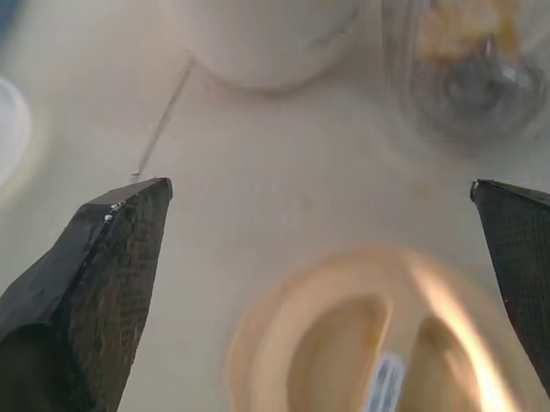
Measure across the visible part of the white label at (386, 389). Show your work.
Real size ≈ 1.1 cm
Endpoints: (371, 386), (399, 393)
Apparent size = sqrt((399 - 371)^2 + (393 - 386)^2) = 29 px
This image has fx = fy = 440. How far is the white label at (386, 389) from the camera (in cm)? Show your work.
Depth = focal length * real size / apparent size = 440 * 1.1 / 29 = 16.7 cm
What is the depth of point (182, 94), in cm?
27.6
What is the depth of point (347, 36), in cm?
26.0
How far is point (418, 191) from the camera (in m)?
0.226
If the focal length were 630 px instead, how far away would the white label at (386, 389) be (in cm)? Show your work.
Depth = focal length * real size / apparent size = 630 * 1.1 / 29 = 23.9 cm
